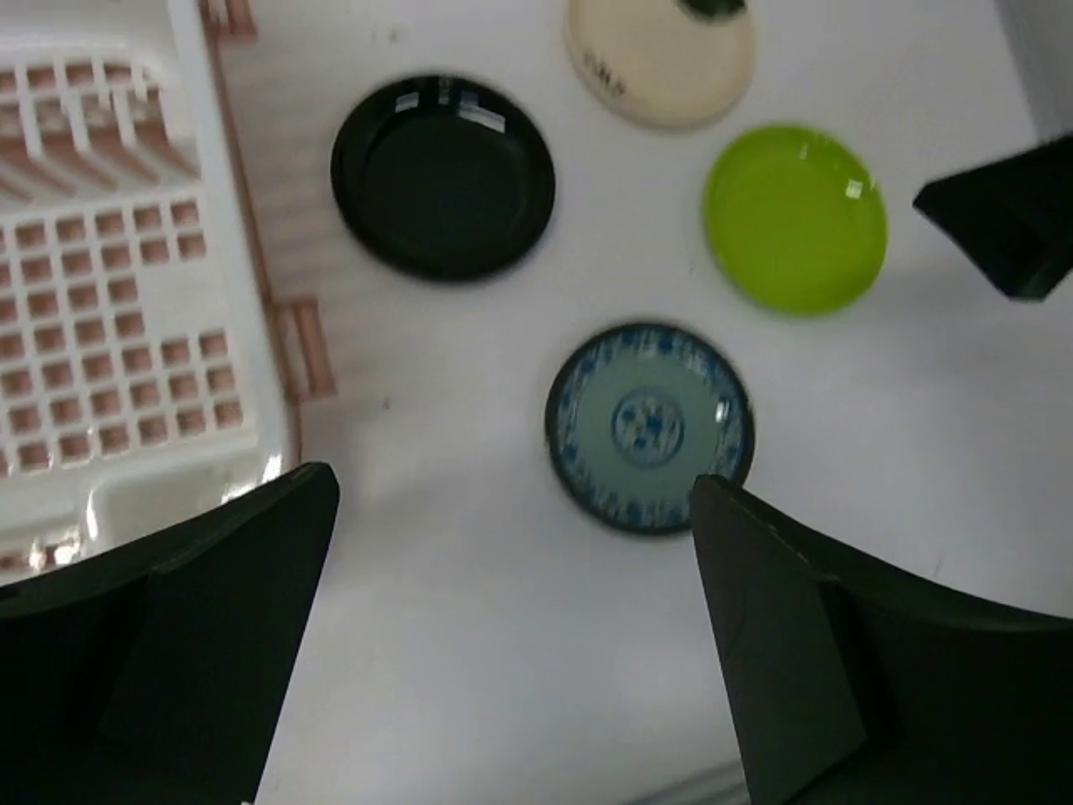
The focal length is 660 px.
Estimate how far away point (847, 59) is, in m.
0.54
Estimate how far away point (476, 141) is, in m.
0.46
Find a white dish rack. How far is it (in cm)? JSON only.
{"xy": [158, 373], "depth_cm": 39.6}
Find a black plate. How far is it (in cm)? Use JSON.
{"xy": [441, 166], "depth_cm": 45.1}
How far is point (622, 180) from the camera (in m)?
0.48
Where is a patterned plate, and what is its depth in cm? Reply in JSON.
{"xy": [646, 415], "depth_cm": 46.2}
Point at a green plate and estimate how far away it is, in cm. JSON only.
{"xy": [795, 217], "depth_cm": 50.2}
